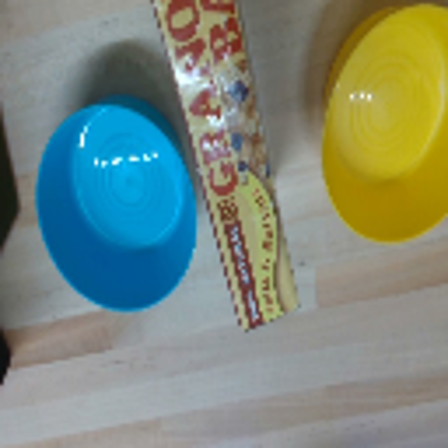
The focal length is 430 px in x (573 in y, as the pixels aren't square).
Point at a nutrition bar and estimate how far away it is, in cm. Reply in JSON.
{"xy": [229, 159], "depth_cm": 22.5}
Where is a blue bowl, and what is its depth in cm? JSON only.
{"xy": [113, 204], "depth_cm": 36.9}
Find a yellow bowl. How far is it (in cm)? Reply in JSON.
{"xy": [390, 113], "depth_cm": 34.6}
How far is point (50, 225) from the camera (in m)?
0.343
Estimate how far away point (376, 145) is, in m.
0.354
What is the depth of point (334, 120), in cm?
34.7
